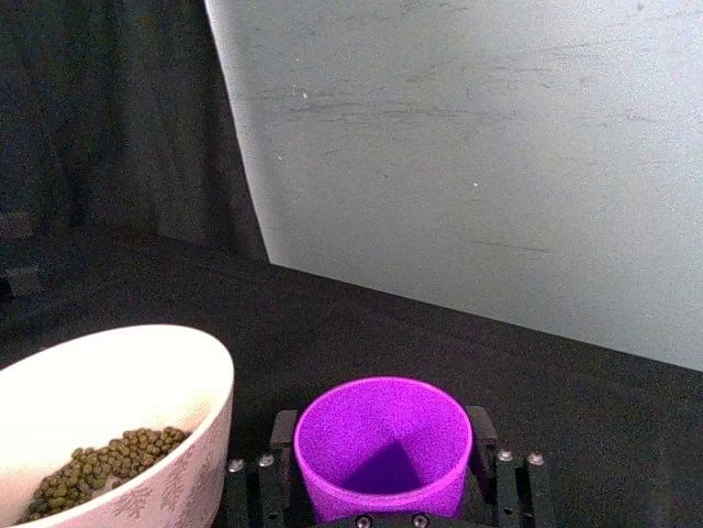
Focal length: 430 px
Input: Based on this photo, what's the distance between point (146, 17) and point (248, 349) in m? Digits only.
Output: 0.678
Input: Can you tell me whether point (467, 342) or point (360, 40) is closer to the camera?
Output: point (467, 342)
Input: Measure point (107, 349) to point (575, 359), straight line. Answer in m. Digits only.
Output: 0.312
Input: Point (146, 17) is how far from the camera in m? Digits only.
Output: 0.740
